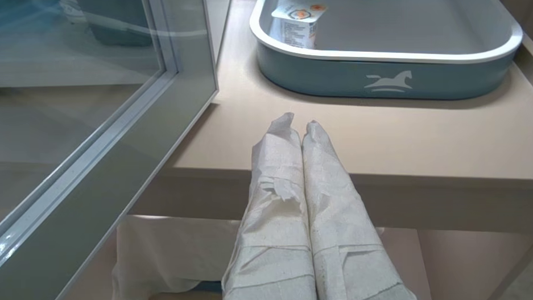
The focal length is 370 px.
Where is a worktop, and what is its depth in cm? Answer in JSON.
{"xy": [414, 138], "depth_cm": 41.7}
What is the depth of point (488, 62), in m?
0.433
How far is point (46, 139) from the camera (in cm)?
43.5
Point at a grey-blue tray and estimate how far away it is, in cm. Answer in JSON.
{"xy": [386, 71], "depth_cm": 44.2}
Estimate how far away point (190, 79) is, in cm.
41.2
